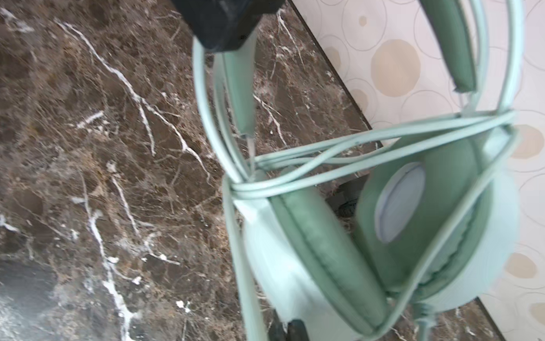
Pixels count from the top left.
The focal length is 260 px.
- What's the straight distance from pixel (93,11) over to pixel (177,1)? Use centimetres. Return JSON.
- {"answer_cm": 47.1}
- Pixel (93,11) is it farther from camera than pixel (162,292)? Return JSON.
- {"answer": true}
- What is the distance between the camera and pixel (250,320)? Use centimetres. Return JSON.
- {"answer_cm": 8.1}
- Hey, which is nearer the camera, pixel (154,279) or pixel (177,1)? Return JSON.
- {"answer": "pixel (177,1)"}
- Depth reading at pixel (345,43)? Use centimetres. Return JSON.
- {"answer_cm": 59.2}
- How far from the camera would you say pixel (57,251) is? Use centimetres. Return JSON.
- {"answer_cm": 33.4}
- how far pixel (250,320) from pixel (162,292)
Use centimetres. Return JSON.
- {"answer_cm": 32.8}
